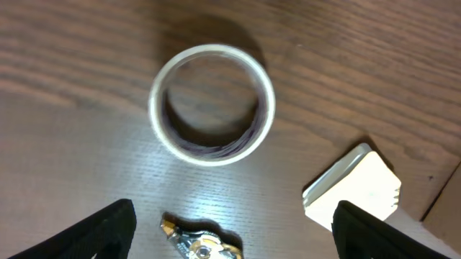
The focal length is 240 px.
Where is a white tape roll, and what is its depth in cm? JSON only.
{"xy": [199, 155], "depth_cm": 18.5}
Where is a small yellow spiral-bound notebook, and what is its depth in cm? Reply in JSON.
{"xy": [359, 180], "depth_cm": 21.5}
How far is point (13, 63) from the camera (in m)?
0.163
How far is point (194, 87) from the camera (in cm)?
18.6
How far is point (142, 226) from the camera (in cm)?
21.8
